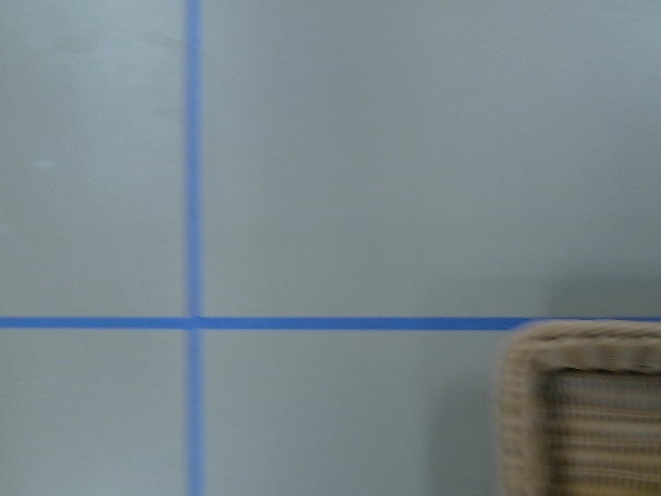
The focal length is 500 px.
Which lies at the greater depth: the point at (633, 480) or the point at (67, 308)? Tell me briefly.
The point at (67, 308) is the more distant one.
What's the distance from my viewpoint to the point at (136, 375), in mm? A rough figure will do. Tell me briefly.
That's 433 mm.
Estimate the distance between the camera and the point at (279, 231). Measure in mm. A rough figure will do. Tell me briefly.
420 mm from the camera.
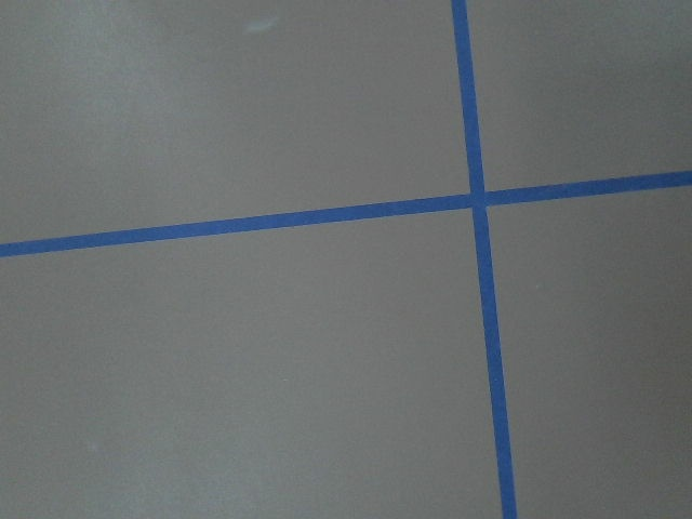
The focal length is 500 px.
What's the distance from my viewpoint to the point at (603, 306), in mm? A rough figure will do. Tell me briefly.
That's 346 mm.
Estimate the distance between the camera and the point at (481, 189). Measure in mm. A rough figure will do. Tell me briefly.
352 mm from the camera.
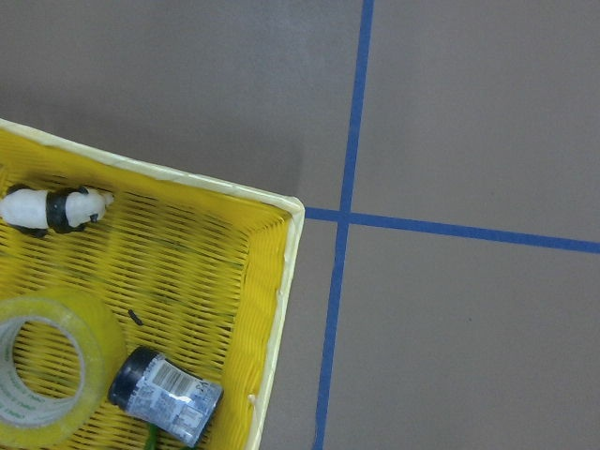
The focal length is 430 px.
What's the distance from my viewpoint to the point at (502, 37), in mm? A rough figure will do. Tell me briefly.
That's 401 mm.
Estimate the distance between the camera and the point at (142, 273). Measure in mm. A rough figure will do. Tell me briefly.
369 mm from the camera.
